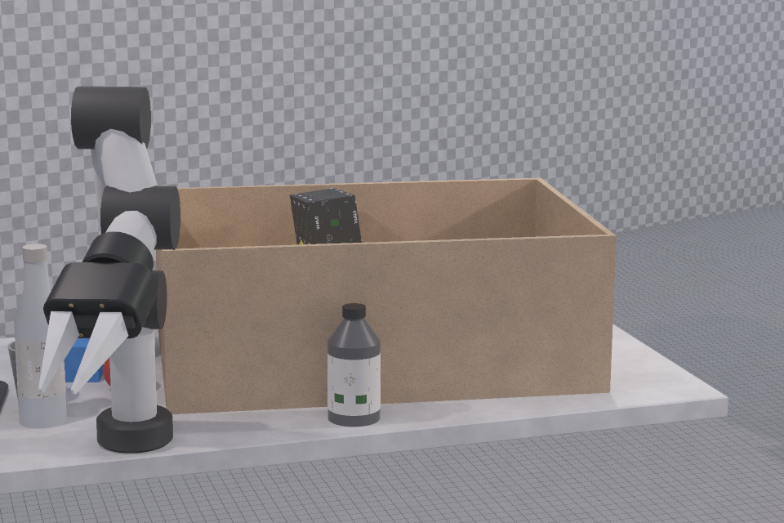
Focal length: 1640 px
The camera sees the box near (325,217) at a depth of 7.4 ft.
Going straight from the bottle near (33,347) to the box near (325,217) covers 1.5 ft.
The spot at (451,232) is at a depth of 8.4 ft.
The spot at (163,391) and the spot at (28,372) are 0.7 ft apart.
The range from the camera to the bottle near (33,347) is 6.7 ft.
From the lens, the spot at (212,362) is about 7.0 ft away.
